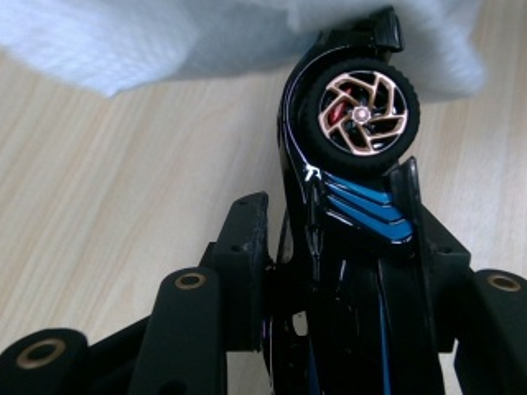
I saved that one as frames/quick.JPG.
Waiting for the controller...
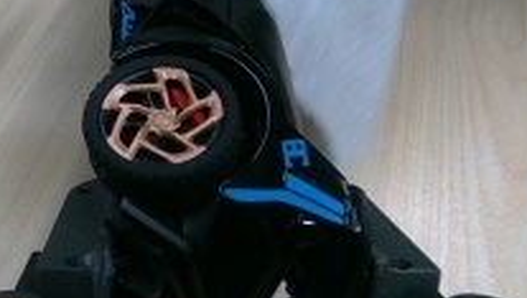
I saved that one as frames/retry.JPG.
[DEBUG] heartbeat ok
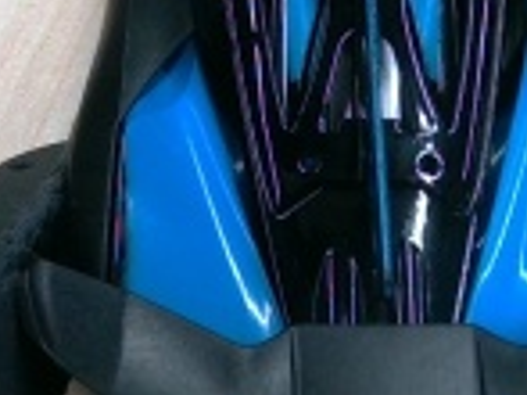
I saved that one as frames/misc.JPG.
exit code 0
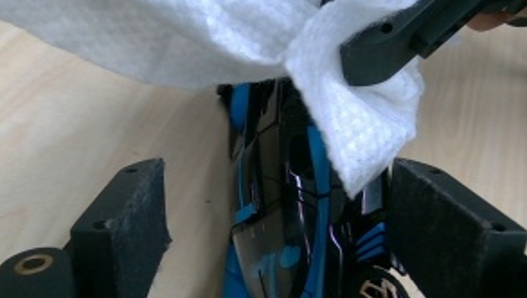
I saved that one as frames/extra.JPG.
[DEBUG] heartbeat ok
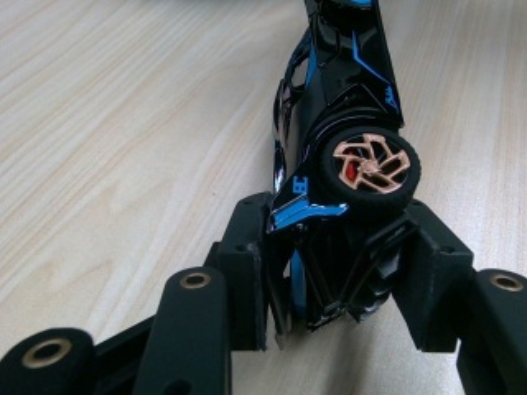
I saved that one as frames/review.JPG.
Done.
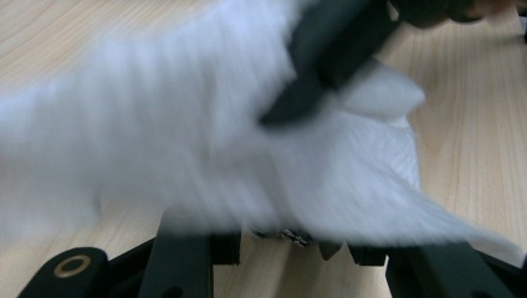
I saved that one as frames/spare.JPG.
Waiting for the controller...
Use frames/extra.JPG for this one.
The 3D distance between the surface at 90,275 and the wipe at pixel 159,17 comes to 2.6 inches.
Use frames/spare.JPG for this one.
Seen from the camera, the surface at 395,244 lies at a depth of 2.5 inches.
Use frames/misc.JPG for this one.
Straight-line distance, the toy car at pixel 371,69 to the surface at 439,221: 0.6 inches.
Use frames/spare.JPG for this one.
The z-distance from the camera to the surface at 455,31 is 8.4 inches.
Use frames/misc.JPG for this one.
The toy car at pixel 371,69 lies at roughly 2.9 inches from the camera.
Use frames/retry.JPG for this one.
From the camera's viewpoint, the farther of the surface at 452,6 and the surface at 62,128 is the surface at 452,6.
